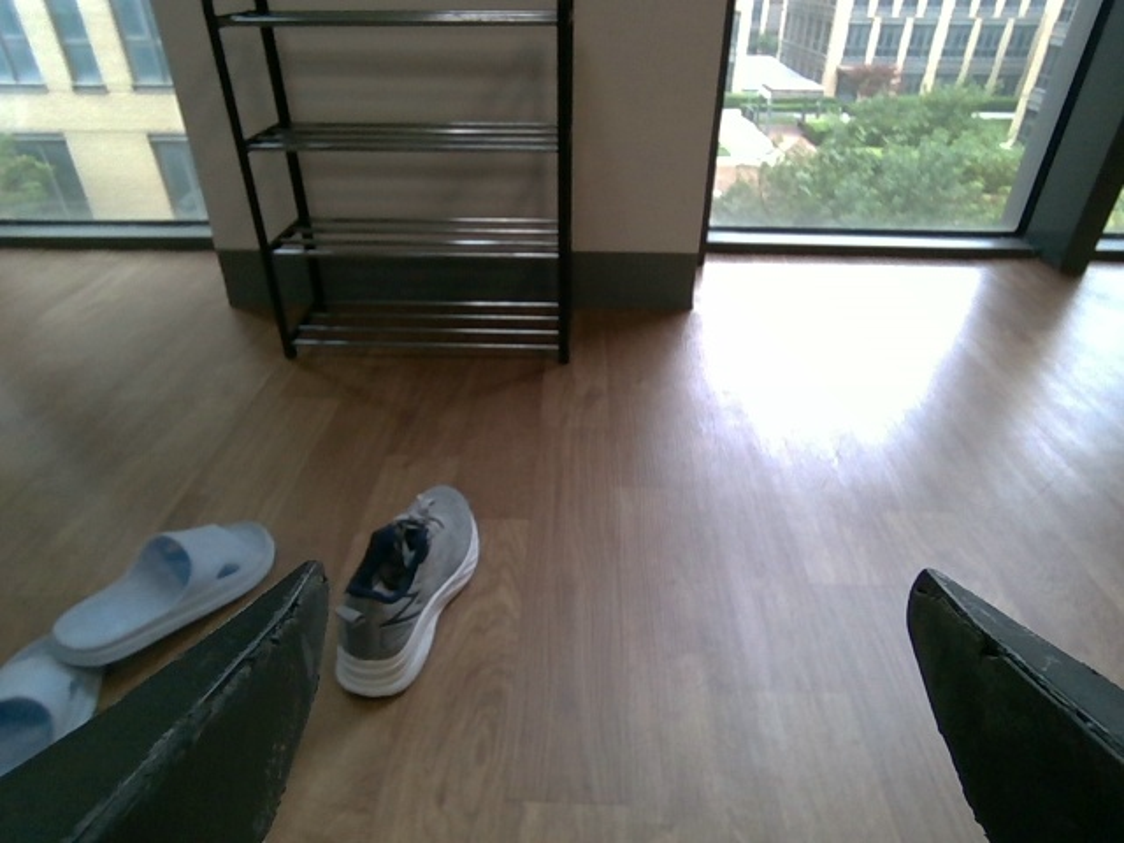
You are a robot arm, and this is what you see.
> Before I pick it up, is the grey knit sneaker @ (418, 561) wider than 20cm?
No.
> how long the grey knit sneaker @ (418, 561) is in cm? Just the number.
22.1
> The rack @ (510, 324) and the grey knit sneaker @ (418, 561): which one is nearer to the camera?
grey knit sneaker
